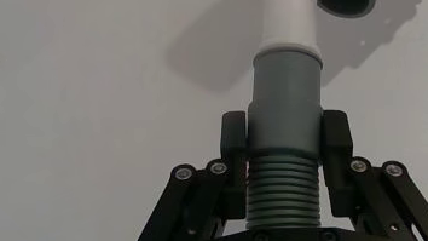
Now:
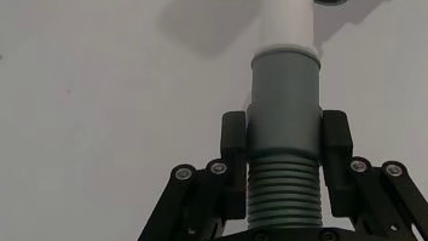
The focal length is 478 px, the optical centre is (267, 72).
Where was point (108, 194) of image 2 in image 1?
[97, 196]
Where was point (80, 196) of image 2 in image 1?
[70, 198]
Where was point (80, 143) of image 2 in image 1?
[72, 147]
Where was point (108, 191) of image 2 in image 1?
[97, 194]
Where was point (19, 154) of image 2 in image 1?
[13, 156]
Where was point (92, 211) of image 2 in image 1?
[81, 212]
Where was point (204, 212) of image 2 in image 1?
on the gripper
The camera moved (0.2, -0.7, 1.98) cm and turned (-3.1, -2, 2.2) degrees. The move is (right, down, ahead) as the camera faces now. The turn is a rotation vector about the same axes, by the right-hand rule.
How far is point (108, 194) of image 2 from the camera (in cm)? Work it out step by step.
Match in image 1: (97, 196)
Lens distortion: small
Without the rotation = (97, 196) rotated by (3.1, 2, -2.2) degrees = (122, 173)
Disparity in y = 173 − 194 = -21 px
Pixels from centre = 173 − 72 = 101 px
Depth = (focal length × move down − pixels from centre × move ahead) ÷ disparity = (478 × (-0.7) − 101 × 1.98) ÷ (-21) = (-334.6 − 199.98) ÷ (-21) = -534.58 ÷ (-21) = 25.5 cm
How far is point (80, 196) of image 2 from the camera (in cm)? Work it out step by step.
Match in image 1: (70, 198)
Lens distortion: small
Without the rotation = (70, 198) rotated by (3.1, 2, -2.2) degrees = (96, 176)
Disparity in y = 176 − 196 = -20 px
Pixels from centre = 176 − 72 = 104 px
Depth = (focal length × move down − pixels from centre × move ahead) ÷ disparity = (478 × (-0.7) − 104 × 1.98) ÷ (-20) = (-334.6 − 205.92) ÷ (-20) = -540.52 ÷ (-20) = 27.0 cm
